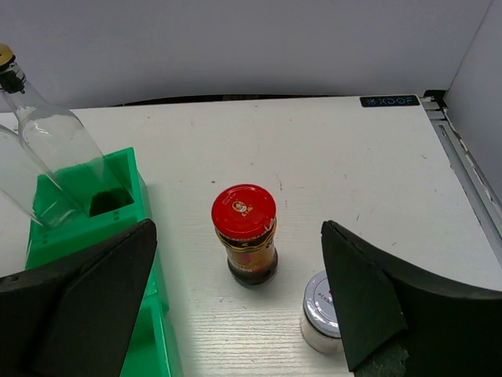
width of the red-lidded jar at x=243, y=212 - 6 cm.
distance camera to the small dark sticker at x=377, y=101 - 61 cm.
